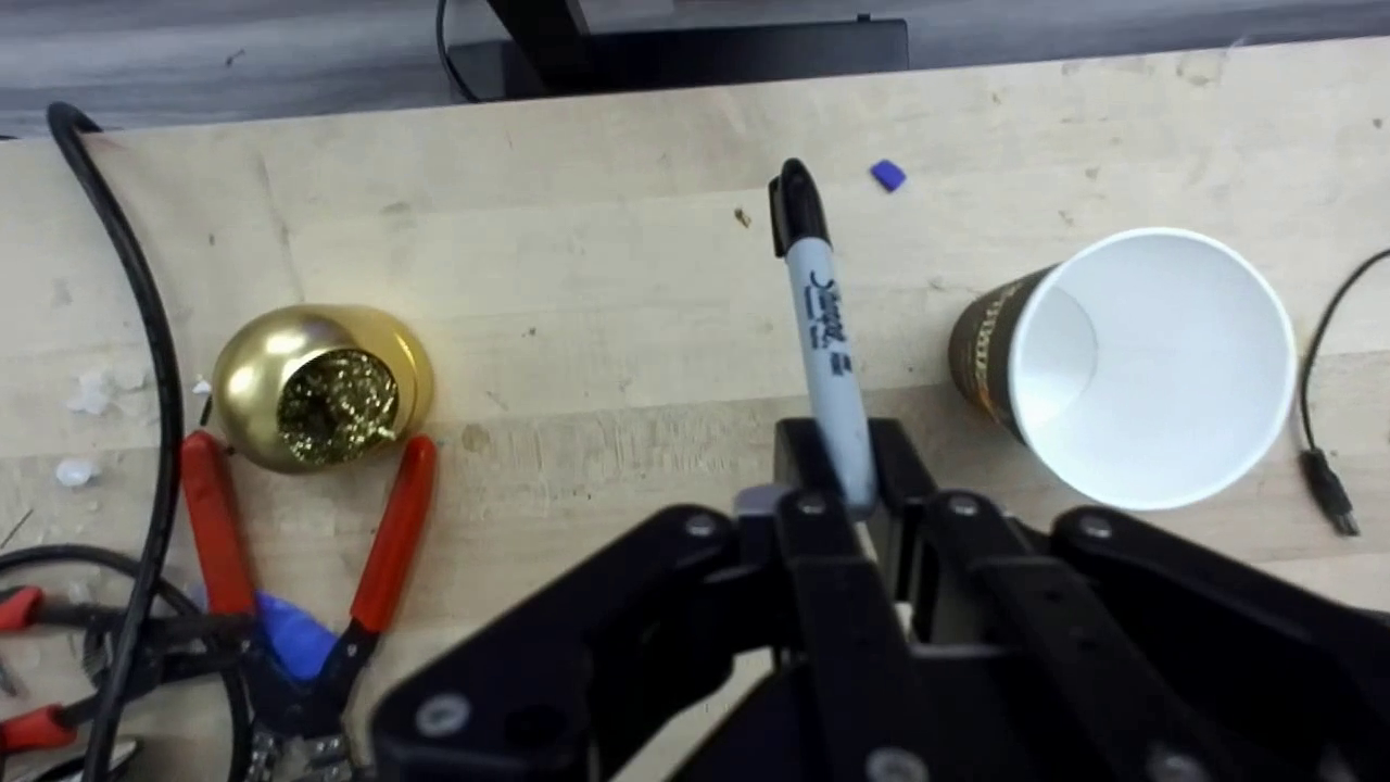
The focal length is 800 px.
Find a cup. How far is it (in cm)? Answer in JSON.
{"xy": [1126, 354], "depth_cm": 32.8}
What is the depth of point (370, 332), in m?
0.31
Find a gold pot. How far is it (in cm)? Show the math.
Location: (320, 373)
Edges: (298, 305), (343, 462)
Span in pixels = sqrt((343 - 298)**2 + (462 - 305)**2) = 163 px
Physical span ~ 6.2 cm
Distance from the camera = focal length * physical span / span in pixels = 800 * 6.2 / 163 = 30.4 cm
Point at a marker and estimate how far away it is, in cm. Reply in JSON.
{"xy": [798, 215], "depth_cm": 19.8}
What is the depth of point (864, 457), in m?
0.16
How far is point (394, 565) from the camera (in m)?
0.35
